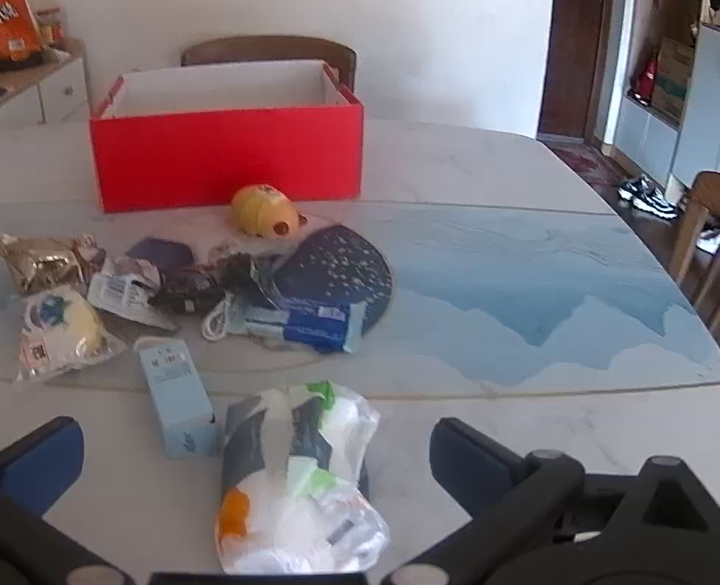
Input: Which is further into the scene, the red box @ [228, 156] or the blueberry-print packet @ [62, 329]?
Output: The red box.
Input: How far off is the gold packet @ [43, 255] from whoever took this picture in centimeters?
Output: 38.5 cm.
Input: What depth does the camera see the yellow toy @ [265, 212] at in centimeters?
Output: 47.7 cm.
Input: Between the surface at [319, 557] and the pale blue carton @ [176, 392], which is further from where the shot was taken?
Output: The pale blue carton @ [176, 392].
